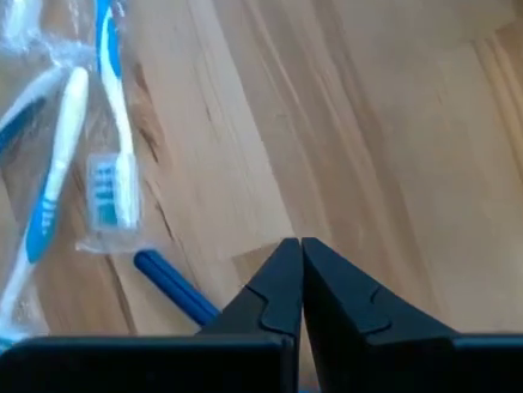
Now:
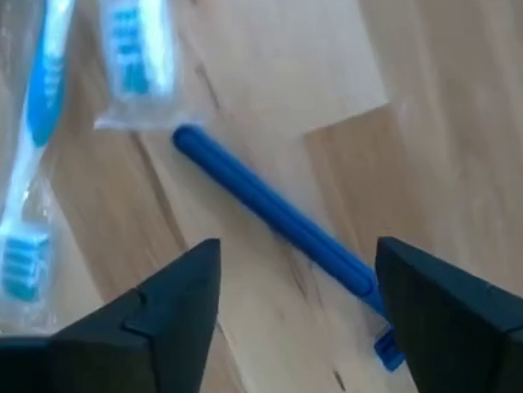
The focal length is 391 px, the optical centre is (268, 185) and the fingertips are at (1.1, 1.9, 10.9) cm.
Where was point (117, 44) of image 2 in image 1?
[98, 192]
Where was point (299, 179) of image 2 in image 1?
[229, 287]
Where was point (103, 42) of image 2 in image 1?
[88, 190]
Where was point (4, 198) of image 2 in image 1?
out of view
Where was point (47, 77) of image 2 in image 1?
[44, 213]
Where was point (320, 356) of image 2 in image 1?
out of view
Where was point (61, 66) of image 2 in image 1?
[55, 205]
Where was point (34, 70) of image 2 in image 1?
[35, 209]
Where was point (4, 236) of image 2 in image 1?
out of view
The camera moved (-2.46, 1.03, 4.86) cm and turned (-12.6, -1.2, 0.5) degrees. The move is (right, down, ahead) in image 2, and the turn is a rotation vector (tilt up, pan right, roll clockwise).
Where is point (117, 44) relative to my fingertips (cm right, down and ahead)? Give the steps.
Same point in image 1: (98, 192)
Lens distortion: small
Without the rotation = (98, 192) rotated by (12.6, 1.2, -0.5) degrees = (104, 107)
Parallax in y = 107 - 44 = 63 px
Pixels from centre = 107 - 185 = -78 px
Depth = (focal length * move down - pixels from centre * move ahead) / parallax = (391 * 1.03 - (-78) * 4.86) / 63 = (402.73 - (-379.08)) / 63 = 781.81 / 63 = 12.4 cm
Right of the camera = (x - centre x) * depth / focal length = (117 - 268) * 12.4 / 391 = -4.8 cm
Down from the camera = (y - centre y) * depth / focal length = (44 - 185) * 12.4 / 391 = -4.5 cm
Offset = (right, down, depth) - fingertips = (-4.8, -4.5, 12.4) - (1.1, 1.9, 10.9) = (-5.9, -6.4, 1.5) cm
If I closed now, would that point be between the fingertips? no
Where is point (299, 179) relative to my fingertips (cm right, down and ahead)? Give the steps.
Same point in image 1: (229, 287)
Lens distortion: small
Without the rotation = (229, 287) rotated by (12.6, 1.2, -0.5) degrees = (239, 199)
Parallax in x = 239 - 299 = -60 px
Pixels from centre = 239 - 268 = -29 px
Depth = (focal length * move right - pixels from centre * move ahead) / parallax = (391 * (-2.46) - (-29) * 4.86) / (-60) = (-961.86 - (-140.94)) / (-60) = -820.92 / (-60) = 13.7 cm
Right of the camera = (x - centre x) * depth / focal length = (299 - 268) * 13.7 / 391 = 1.1 cm
Down from the camera = (y - centre y) * depth / focal length = (179 - 185) * 13.7 / 391 = -0.2 cm
Offset = (right, down, depth) - fingertips = (1.1, -0.2, 13.7) - (1.1, 1.9, 10.9) = (0.0, -2.1, 2.8) cm
If I closed now, would that point be between the fingertips? no
